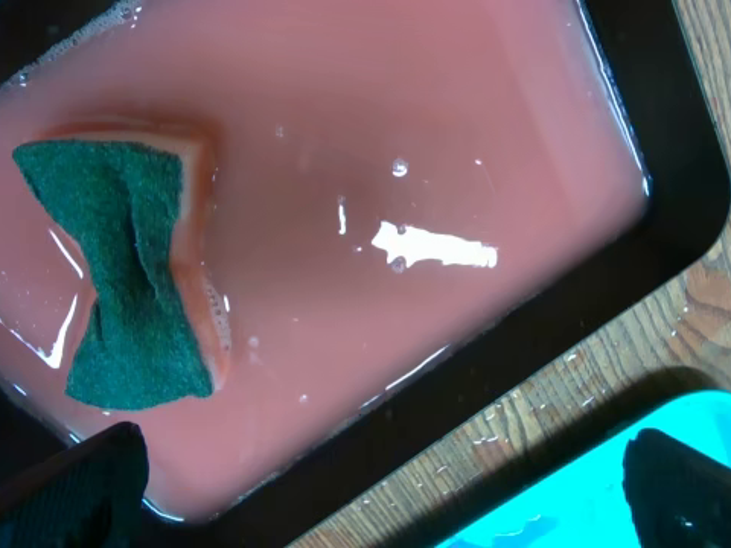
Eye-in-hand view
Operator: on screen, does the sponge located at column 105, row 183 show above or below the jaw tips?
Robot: above
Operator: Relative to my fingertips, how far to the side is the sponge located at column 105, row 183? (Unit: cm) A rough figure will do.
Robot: left by 8 cm
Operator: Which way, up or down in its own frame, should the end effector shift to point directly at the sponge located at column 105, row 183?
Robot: up
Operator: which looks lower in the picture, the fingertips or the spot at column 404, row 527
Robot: the spot at column 404, row 527
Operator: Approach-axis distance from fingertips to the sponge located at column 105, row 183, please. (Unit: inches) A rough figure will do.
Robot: 3 in
